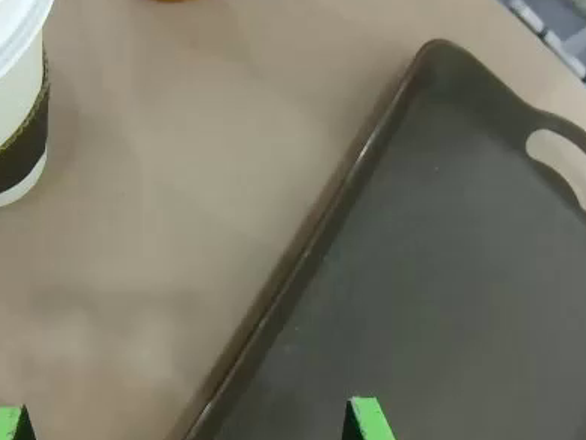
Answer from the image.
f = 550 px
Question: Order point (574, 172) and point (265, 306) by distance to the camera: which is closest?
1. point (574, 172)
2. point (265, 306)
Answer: 2.

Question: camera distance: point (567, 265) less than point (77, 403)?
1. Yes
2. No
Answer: 2.

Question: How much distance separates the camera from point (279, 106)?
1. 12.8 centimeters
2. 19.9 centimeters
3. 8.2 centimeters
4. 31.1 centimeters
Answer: 4.

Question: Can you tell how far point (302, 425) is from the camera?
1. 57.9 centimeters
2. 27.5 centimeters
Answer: 2.

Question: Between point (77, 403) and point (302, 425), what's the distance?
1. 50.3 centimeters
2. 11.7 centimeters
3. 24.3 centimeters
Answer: 2.

